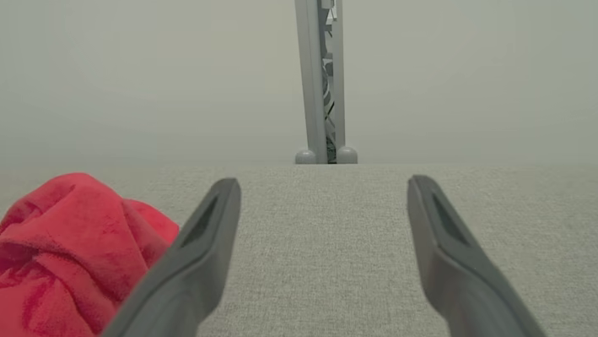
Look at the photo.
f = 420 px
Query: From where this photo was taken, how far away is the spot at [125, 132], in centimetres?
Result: Approximately 79.3 cm.
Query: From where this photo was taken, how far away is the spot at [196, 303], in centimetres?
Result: Approximately 8.0 cm.
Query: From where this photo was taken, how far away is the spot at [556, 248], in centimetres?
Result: Approximately 30.9 cm.
